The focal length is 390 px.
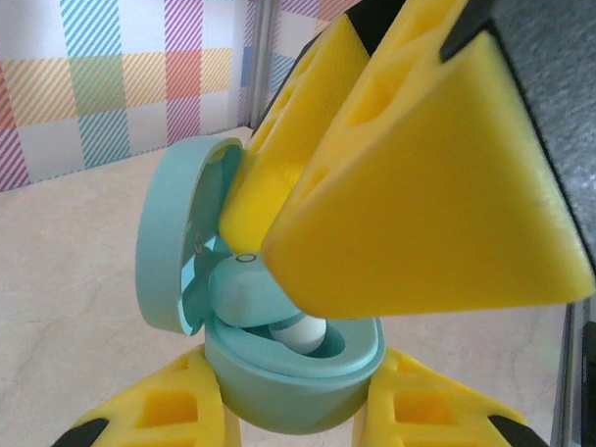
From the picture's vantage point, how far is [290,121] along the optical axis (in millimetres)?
88

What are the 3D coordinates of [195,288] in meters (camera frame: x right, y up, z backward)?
(-0.022, -0.014, -0.084)

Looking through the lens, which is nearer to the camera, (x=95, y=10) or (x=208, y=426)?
(x=208, y=426)

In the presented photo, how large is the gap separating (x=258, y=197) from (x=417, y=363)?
0.049m

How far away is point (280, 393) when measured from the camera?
0.072m

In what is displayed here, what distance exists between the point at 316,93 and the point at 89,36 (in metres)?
0.621

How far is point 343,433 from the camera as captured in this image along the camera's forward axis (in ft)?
1.075

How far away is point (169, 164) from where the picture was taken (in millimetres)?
74

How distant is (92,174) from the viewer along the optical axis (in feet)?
1.998

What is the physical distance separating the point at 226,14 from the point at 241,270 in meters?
0.823

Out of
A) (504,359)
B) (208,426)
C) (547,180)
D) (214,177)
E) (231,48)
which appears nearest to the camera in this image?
(547,180)

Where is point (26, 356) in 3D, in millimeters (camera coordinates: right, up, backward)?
(-242, -118, -335)

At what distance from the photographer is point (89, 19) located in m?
0.556

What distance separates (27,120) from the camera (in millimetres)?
539

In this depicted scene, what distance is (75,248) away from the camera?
18.17 inches

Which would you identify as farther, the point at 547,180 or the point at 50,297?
the point at 50,297

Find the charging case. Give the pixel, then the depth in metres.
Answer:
(279, 385), 0.071 metres

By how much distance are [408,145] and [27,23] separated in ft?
2.083
